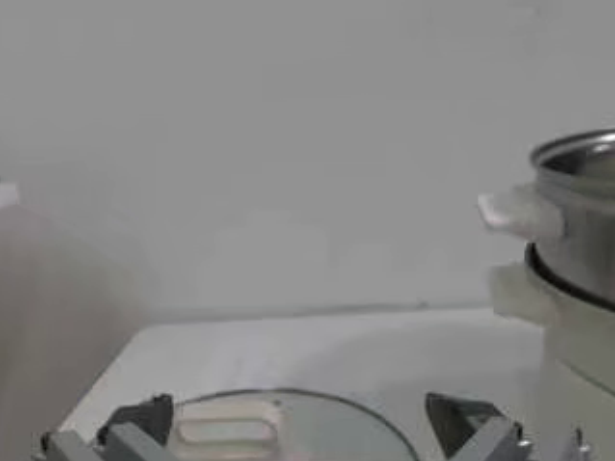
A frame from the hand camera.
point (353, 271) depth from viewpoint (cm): 77.5
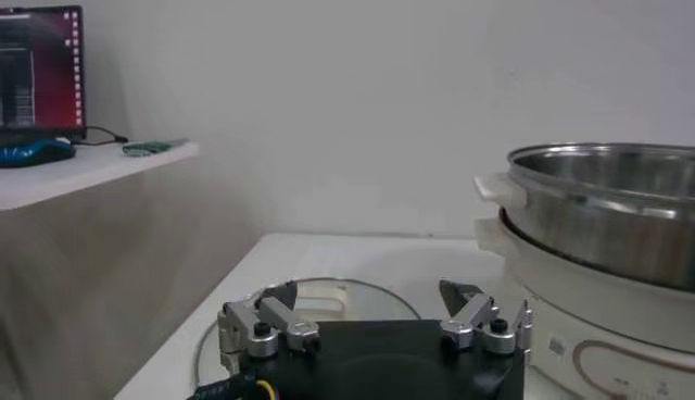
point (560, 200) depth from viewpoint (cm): 31.6
